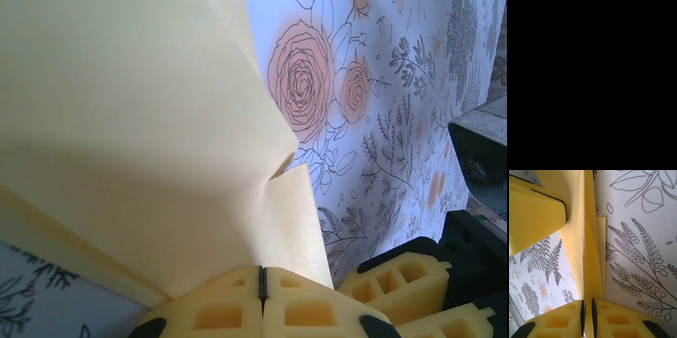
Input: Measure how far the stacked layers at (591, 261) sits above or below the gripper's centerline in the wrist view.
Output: 3.4 cm up
